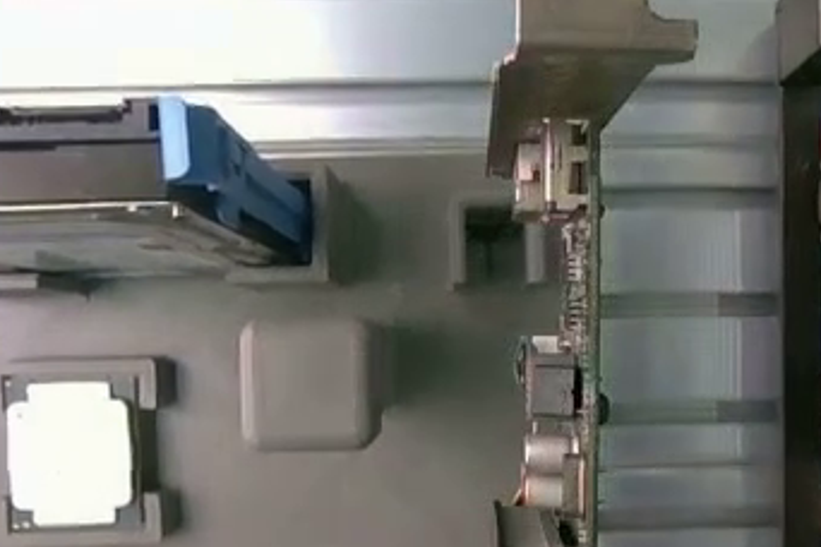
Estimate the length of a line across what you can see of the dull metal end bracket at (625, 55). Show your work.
Real size ≈ 2.2 cm
Endpoints: (513, 52), (690, 58)
Size in pixels = √((690 - 513)² + (58 - 52)²) = 177 px
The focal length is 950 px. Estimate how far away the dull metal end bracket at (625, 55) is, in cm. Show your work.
Depth = focal length · real size / size in pixels = 950 · 2.2 / 177 = 11.8 cm
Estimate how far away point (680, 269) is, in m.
0.35
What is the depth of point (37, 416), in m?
0.33
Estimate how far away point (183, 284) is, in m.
0.34
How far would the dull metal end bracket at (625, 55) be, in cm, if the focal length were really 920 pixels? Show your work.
Depth = focal length · real size / size in pixels = 920 · 2.2 / 177 = 11.4 cm
